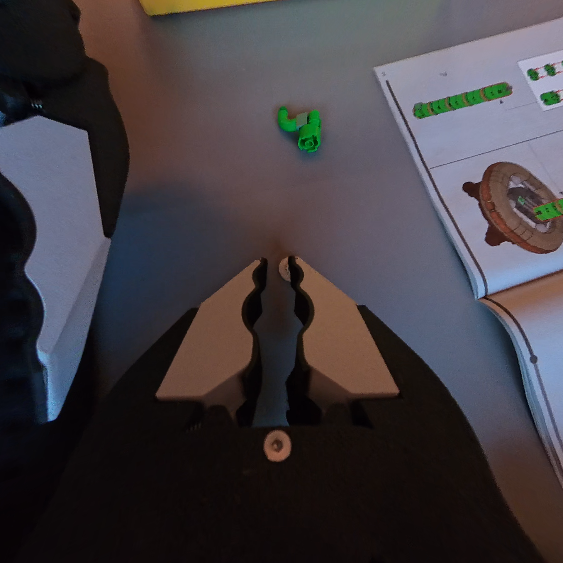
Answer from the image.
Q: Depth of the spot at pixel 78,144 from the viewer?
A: 8.6 centimeters
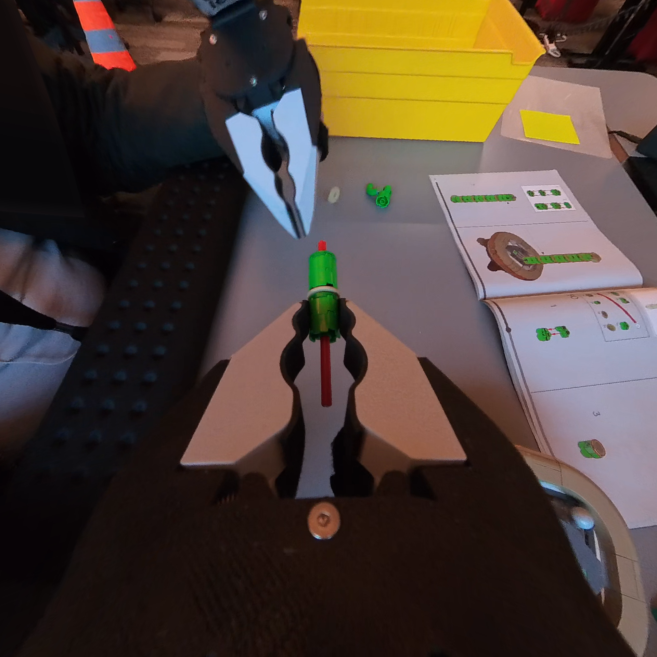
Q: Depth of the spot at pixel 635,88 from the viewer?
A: 48.6 centimeters
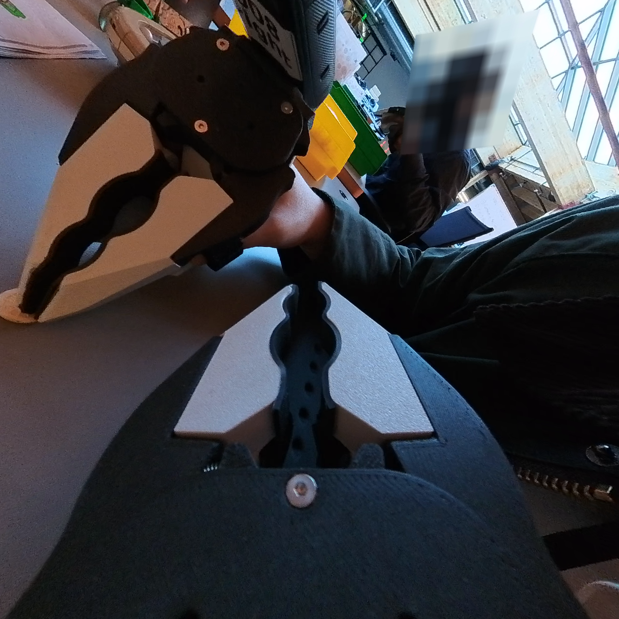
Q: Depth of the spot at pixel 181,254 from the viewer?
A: 12.0 centimeters
